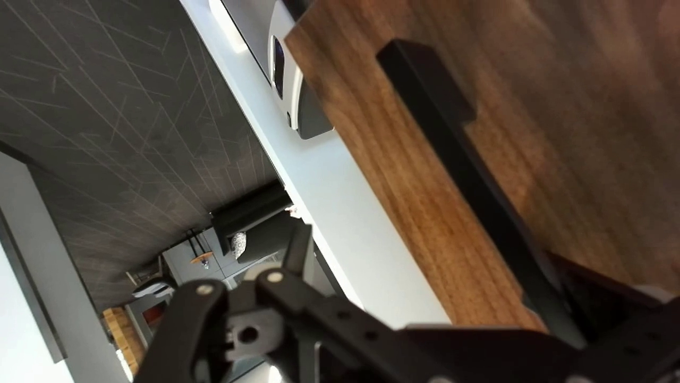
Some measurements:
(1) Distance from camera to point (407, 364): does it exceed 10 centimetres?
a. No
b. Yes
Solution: a. No
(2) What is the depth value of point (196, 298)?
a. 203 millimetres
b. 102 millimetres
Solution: b. 102 millimetres
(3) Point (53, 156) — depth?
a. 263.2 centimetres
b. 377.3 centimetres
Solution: a. 263.2 centimetres
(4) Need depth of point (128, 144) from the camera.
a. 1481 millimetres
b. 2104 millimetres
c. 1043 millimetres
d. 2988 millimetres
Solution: d. 2988 millimetres
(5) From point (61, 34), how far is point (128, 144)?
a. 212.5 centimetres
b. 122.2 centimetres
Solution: b. 122.2 centimetres
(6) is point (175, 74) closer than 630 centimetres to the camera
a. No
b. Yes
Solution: b. Yes
